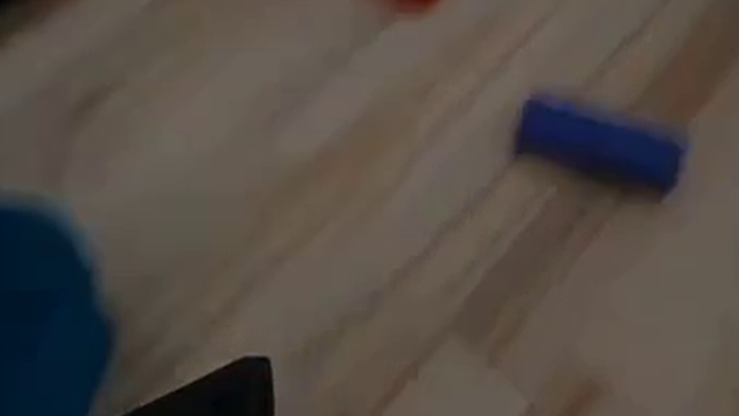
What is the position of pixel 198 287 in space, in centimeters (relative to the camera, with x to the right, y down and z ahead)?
(-6.7, 3.2, 28.8)

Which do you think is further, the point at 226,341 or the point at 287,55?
the point at 287,55

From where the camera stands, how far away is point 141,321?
28.1 centimetres

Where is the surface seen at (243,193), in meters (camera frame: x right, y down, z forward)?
(-0.052, -0.005, 0.308)

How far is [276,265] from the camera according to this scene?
0.29 metres

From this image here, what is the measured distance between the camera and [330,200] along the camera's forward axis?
30.7 centimetres

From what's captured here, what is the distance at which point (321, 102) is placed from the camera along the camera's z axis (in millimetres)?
330

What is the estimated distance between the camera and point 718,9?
365 mm

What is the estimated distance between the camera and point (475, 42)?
0.35 metres

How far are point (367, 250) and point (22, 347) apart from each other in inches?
5.29

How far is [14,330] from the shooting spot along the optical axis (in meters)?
0.28

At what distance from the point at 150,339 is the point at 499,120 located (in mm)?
178

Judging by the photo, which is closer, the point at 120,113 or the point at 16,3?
the point at 120,113

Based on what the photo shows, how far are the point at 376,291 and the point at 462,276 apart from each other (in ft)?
0.12

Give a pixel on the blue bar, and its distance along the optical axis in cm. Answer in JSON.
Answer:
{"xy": [601, 139], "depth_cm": 30.6}

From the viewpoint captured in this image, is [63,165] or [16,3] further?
[16,3]

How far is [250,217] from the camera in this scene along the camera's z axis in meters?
0.30

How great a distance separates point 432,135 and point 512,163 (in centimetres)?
3.9
